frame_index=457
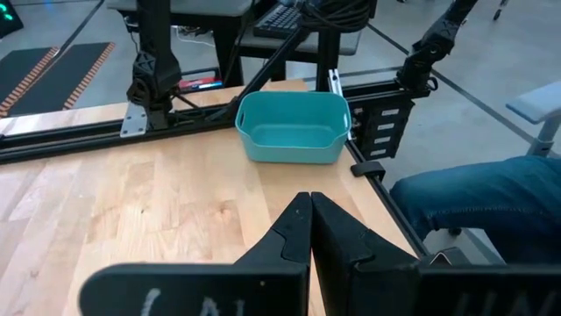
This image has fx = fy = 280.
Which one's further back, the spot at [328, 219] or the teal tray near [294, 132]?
teal tray near [294, 132]
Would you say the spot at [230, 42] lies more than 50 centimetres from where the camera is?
Yes.
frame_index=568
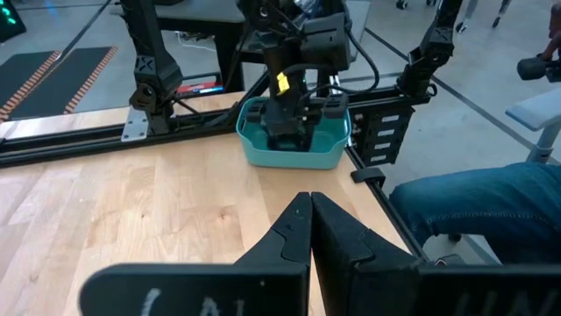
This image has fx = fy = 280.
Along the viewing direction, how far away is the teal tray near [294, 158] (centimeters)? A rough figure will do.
51
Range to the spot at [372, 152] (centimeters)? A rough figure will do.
76
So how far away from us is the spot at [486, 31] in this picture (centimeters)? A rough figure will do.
358
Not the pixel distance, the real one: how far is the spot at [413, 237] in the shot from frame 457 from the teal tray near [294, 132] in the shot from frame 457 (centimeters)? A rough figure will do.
30
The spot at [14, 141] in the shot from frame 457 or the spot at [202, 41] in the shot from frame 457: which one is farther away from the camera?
spot at [202, 41] in the shot from frame 457
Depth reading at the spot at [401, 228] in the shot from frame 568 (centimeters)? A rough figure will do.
44
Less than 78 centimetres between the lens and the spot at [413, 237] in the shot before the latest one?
Yes.
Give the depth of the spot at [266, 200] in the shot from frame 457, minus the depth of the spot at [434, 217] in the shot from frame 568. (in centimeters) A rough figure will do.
-23
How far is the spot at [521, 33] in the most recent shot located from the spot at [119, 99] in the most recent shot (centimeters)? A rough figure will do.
458
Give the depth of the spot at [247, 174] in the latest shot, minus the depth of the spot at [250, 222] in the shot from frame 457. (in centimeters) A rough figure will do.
9
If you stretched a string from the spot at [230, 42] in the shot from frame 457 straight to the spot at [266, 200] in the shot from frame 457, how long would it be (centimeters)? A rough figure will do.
57
